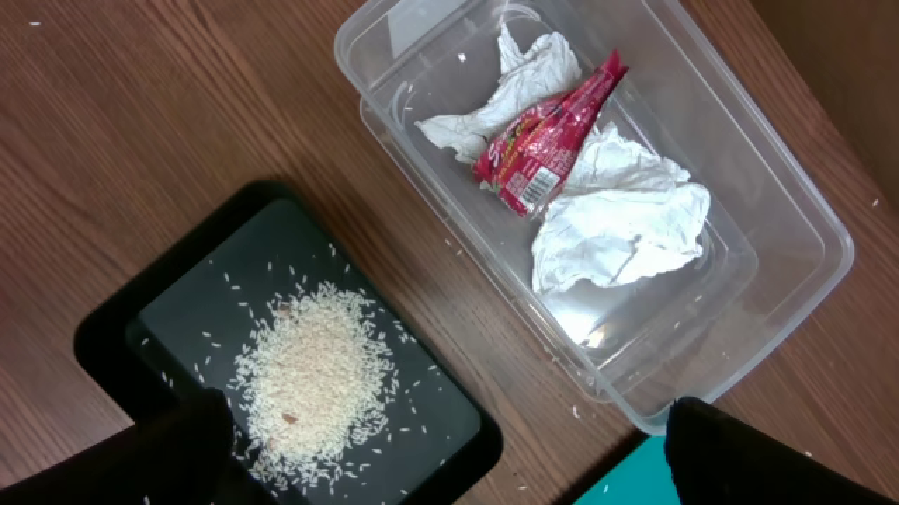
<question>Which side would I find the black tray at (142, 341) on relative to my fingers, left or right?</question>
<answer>left</answer>
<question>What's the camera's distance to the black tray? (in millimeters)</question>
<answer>344 millimetres</answer>
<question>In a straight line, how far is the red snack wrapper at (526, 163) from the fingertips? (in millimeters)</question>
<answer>276 millimetres</answer>
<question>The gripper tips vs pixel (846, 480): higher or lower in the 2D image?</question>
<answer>higher</answer>
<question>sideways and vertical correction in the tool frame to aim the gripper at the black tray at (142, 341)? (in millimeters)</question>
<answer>235 millimetres to the left, then 139 millimetres down</answer>
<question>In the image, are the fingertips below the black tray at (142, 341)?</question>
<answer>yes</answer>
